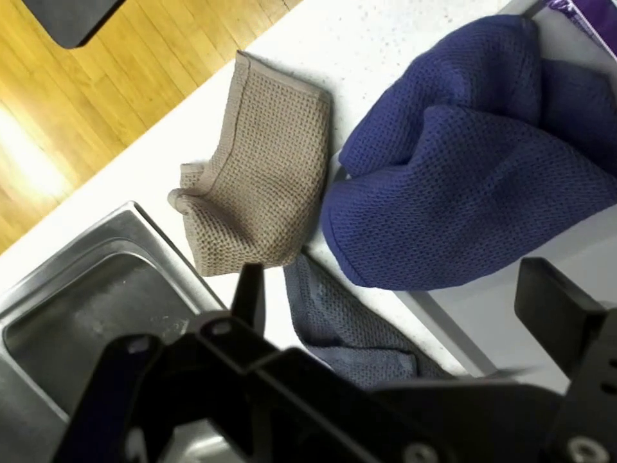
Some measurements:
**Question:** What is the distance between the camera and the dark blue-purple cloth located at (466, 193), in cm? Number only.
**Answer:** 33.7

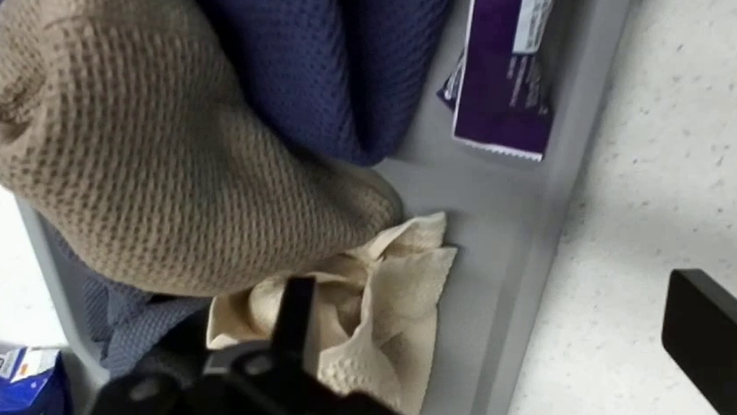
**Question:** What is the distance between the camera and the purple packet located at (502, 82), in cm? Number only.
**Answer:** 25.6

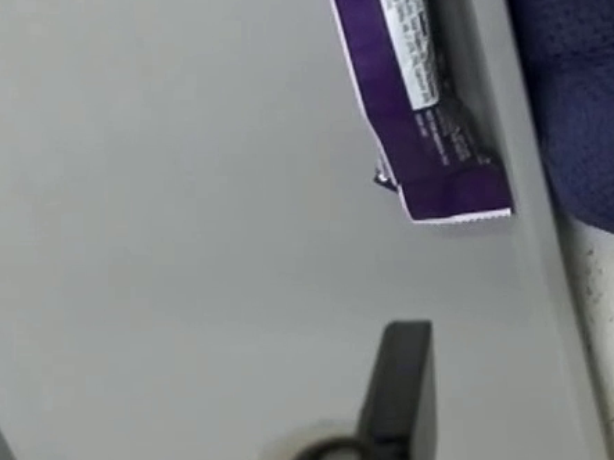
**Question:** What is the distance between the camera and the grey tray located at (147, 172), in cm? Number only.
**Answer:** 43.6

